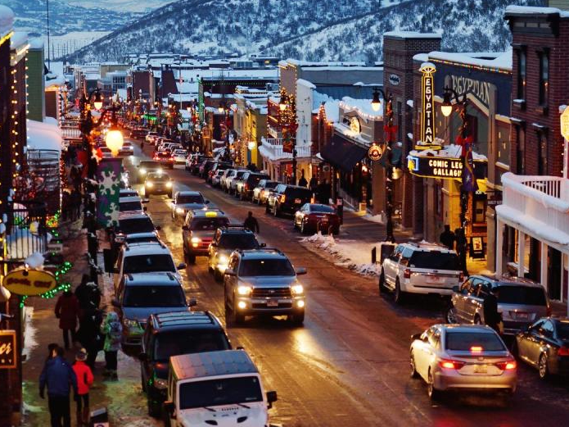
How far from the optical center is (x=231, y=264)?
39.6m

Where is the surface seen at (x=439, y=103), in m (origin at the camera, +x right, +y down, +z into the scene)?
(6.84, -4.85, 61.30)

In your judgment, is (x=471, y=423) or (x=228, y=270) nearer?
(x=471, y=423)

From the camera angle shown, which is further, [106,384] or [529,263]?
[529,263]

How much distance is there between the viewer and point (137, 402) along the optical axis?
91.6ft

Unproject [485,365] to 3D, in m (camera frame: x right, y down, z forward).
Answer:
(3.86, 2.93, 26.65)

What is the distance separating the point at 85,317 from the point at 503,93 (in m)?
24.9

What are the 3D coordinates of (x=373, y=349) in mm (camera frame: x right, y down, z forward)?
(2167, 3301, 33704)

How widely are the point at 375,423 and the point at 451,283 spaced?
16.4 m

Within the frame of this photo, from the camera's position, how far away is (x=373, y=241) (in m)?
61.0

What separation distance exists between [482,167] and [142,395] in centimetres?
2676

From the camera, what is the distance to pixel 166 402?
22.5 metres

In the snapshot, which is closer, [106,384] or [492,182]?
[106,384]

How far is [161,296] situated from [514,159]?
1968 cm

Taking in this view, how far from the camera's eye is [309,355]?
32.8 meters

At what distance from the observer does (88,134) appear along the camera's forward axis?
135 feet

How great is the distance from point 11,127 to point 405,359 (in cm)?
1217

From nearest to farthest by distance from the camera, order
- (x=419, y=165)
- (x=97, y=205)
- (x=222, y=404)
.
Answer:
(x=222, y=404), (x=97, y=205), (x=419, y=165)

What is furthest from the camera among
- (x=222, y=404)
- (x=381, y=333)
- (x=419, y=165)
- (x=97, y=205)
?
(x=419, y=165)

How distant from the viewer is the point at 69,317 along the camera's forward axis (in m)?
33.5

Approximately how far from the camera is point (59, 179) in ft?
202

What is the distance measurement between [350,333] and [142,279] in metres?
5.76

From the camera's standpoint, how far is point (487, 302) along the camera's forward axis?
33984 mm
